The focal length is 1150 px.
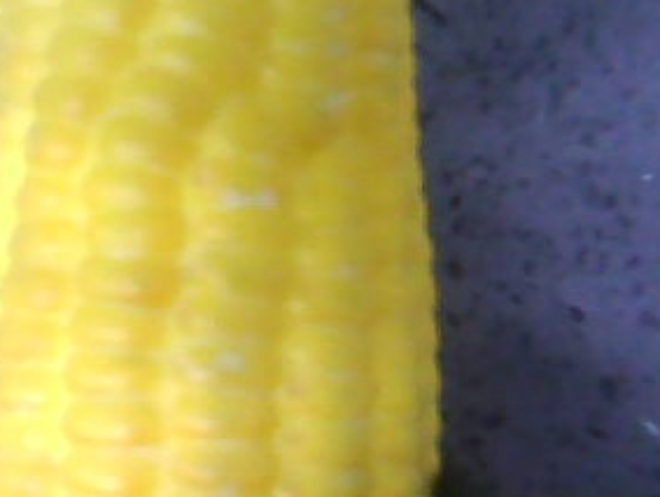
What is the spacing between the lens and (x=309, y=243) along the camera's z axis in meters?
0.092

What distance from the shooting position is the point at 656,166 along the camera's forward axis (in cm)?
15.6

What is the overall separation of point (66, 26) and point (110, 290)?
0.023 metres

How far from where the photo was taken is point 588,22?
15.6 centimetres

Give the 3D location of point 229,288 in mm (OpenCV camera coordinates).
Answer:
(-8, 3, 89)

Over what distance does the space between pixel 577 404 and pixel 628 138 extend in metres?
0.035

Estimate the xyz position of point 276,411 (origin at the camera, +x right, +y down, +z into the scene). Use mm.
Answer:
(-4, 13, 89)

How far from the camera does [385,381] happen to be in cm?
9.5

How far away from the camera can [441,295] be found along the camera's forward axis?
149 mm

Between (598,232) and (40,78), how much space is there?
8.5 cm

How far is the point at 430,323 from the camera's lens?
104 mm

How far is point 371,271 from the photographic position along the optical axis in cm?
9.5

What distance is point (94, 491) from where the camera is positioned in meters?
0.084

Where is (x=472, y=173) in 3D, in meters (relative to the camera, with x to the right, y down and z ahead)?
(0.018, -0.010, 0.151)

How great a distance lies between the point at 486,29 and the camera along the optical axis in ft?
0.503

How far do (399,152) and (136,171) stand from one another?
2.4cm

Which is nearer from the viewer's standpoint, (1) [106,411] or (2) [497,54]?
(1) [106,411]

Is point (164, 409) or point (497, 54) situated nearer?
point (164, 409)

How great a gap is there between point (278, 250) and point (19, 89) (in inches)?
1.02
